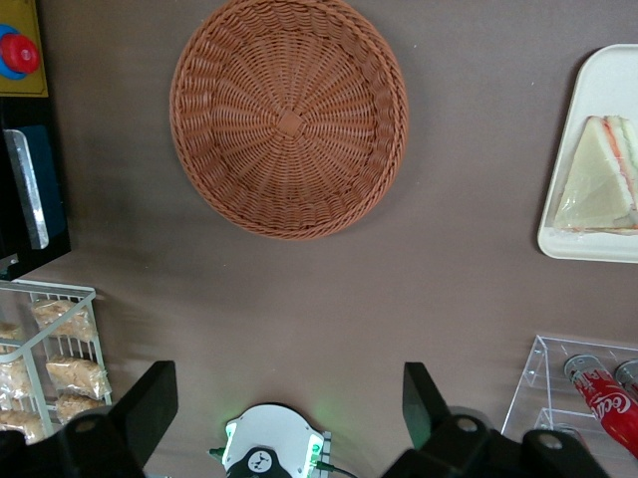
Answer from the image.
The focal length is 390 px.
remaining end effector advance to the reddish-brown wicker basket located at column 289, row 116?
Estimated 36.7 centimeters.
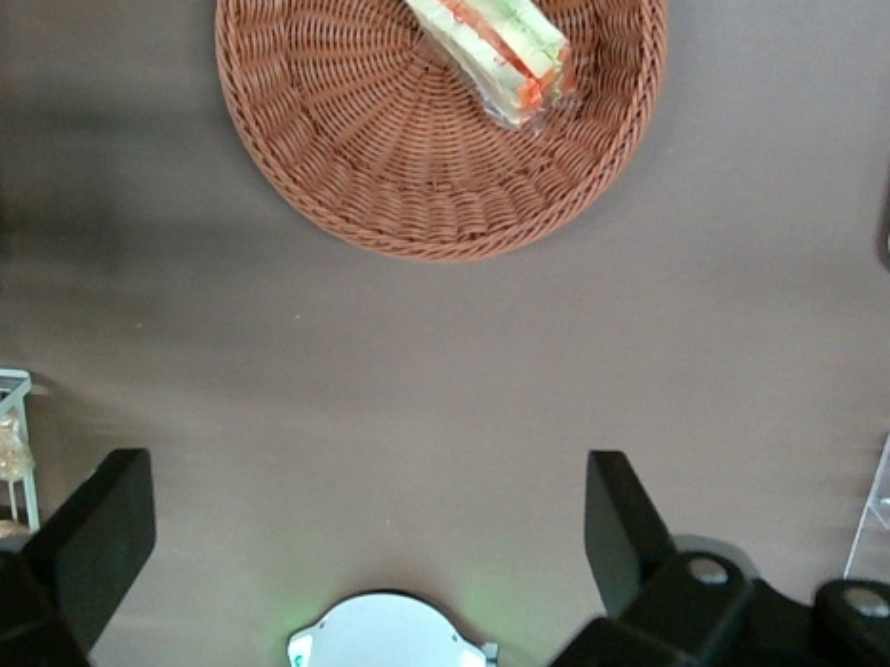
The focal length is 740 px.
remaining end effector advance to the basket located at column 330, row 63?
Estimated 38.7 centimeters.
